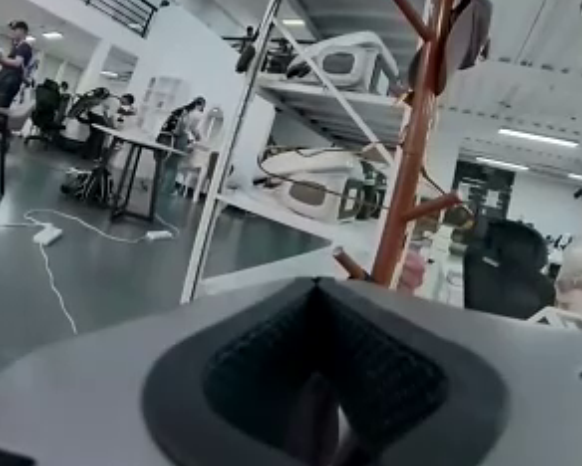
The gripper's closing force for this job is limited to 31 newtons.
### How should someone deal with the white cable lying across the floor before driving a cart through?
Move it aside first

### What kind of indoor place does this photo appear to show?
An open workshop or office

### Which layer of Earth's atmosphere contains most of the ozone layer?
The stratosphere

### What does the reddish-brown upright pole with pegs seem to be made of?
Wood

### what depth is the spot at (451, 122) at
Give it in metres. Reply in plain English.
Looks like 4.1 m.

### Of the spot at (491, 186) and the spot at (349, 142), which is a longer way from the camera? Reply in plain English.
The spot at (491, 186), it's more distant.

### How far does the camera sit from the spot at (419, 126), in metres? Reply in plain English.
The camera is 0.4 m from the spot at (419, 126).

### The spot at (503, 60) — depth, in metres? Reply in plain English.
Estimated at 2.4 m.

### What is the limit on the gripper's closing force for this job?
The closing force is limited to 31 newtons.

